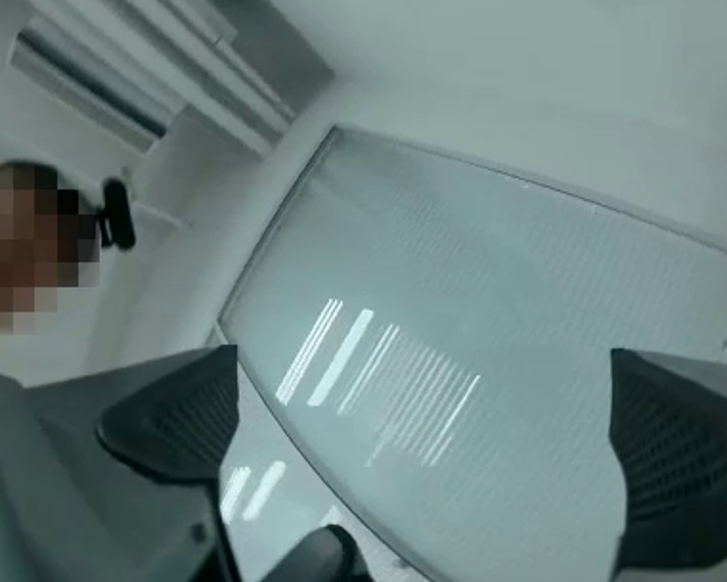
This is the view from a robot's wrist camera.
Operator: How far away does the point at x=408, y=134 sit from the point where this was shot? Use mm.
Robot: It's 949 mm away.
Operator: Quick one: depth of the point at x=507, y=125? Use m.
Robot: Somewhere near 0.721 m.
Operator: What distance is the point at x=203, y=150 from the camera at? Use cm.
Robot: It's roughly 190.8 cm from the lens.
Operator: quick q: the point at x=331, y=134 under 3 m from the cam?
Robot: Yes
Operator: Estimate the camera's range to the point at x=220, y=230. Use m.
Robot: Roughly 1.589 m from the viewpoint.
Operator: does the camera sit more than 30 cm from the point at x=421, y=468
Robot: Yes
